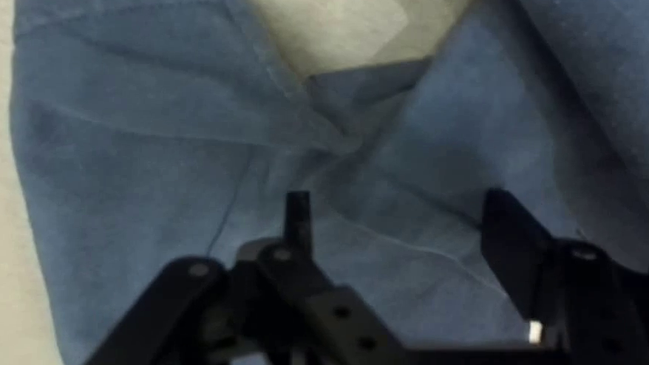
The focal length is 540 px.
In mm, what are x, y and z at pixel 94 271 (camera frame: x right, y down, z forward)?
(-86, 33, 199)

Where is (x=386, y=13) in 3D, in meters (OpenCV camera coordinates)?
(0.019, -0.052, 0.166)

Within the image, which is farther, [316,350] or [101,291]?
[101,291]

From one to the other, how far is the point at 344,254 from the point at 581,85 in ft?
0.321

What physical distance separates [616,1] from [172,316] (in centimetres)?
11.3

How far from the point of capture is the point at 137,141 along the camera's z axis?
173mm

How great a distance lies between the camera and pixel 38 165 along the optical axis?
173 millimetres

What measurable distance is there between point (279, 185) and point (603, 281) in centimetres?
10.1

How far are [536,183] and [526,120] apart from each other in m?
0.022

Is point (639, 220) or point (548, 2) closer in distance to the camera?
point (548, 2)

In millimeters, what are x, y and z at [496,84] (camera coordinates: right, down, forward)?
(48, -27, 152)

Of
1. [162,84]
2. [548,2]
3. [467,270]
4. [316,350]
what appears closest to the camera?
[316,350]

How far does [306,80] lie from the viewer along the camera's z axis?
0.175 m

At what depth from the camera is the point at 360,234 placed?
0.628 ft

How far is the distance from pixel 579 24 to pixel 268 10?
8.8cm

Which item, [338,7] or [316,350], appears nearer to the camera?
[316,350]

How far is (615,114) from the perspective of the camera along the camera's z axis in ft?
0.439

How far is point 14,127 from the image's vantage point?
168 millimetres

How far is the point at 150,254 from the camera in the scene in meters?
0.198

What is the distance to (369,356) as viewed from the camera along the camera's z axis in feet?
0.285

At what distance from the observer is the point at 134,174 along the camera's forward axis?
0.180 metres

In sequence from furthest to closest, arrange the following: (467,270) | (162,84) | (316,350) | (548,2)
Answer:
(467,270) → (162,84) → (548,2) → (316,350)

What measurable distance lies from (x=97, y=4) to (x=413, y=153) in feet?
0.327
